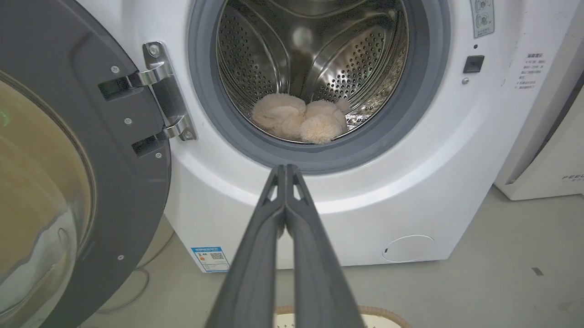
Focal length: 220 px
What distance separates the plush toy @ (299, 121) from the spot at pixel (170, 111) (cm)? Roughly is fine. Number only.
25

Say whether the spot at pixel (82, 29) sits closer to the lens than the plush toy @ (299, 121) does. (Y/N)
Y

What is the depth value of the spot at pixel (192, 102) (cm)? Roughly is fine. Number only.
33

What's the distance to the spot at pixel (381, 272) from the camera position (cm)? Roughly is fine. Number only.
55

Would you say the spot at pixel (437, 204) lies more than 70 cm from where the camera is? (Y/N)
N

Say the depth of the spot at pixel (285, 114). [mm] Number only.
488

